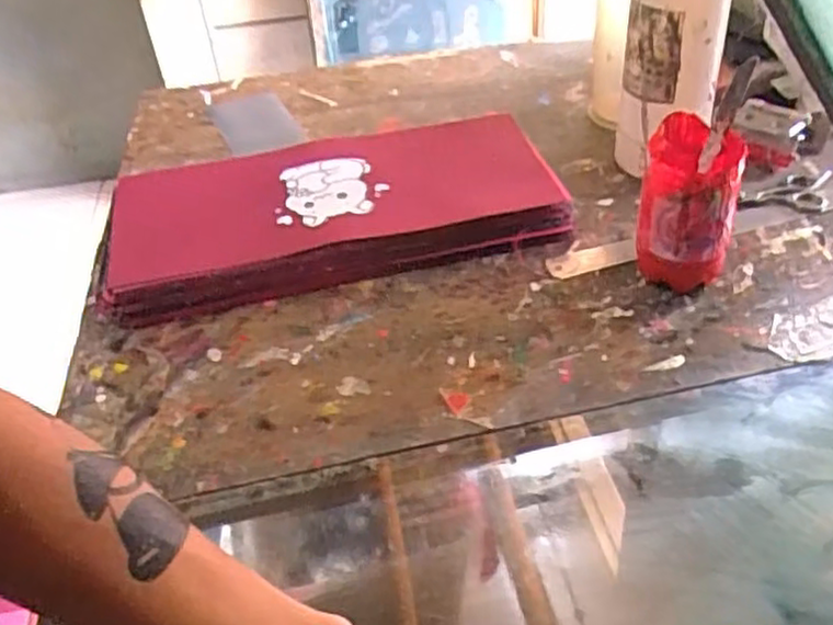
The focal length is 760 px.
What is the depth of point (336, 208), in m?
0.618
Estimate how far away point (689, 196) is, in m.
0.530
